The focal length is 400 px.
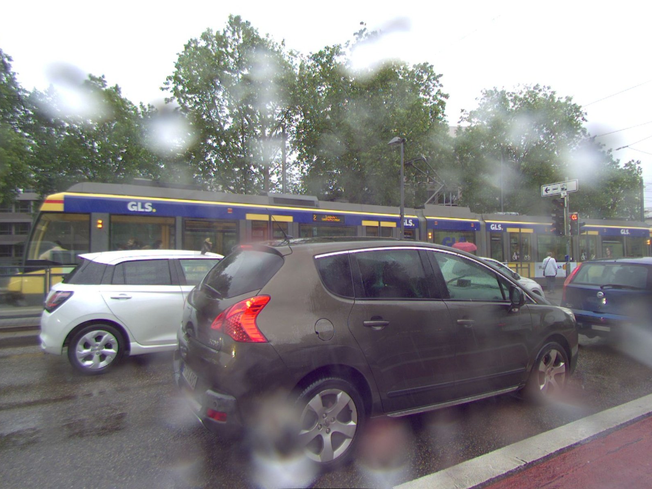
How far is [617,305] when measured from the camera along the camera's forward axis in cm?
596

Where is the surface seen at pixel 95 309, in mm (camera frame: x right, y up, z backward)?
(-2757, -755, -4834)

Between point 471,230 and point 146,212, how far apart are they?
493 inches

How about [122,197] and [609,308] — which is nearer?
[609,308]

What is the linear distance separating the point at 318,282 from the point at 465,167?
44946mm

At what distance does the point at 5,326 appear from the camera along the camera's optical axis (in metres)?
6.76

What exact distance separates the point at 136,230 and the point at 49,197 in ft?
6.70

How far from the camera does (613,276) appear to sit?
606 cm

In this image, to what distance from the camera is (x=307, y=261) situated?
291 centimetres

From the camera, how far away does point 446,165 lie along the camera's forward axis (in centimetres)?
4814

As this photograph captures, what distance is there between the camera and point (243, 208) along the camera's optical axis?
1202cm

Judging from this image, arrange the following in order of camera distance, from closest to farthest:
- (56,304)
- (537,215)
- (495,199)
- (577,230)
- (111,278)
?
(56,304) → (111,278) → (577,230) → (537,215) → (495,199)

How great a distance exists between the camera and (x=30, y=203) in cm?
968

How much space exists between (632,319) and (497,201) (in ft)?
140

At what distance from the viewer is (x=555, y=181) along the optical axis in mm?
16104

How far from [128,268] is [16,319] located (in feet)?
11.6

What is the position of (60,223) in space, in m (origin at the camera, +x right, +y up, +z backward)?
(-7.74, 0.59, -11.80)

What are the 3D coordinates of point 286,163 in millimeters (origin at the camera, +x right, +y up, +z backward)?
(-3931, 7829, -40221)

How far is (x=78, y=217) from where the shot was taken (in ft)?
33.0

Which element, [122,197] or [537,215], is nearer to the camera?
[122,197]

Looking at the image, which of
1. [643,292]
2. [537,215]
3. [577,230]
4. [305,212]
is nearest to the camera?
[643,292]

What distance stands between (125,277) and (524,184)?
47584mm
